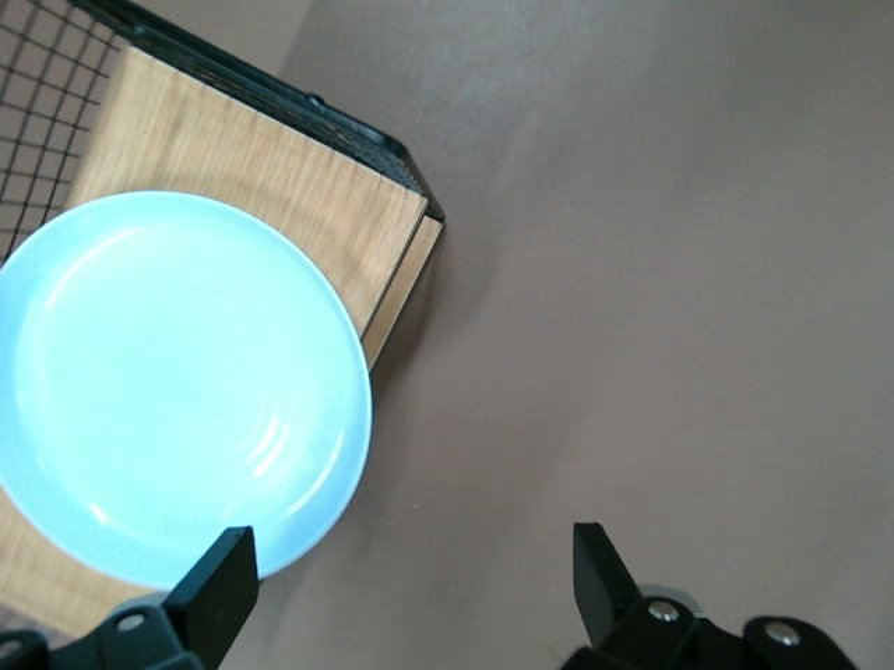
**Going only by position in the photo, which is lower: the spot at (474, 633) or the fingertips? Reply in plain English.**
In the photo, the spot at (474, 633) appears lower than the fingertips.

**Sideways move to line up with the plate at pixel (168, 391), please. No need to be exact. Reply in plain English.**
12 cm to the left or so.

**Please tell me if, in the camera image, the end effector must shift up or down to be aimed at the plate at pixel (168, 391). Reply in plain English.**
Camera frame says up.

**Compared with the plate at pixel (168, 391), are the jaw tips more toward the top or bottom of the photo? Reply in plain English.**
The jaw tips are nearer the bottom of the photo than the plate at pixel (168, 391).

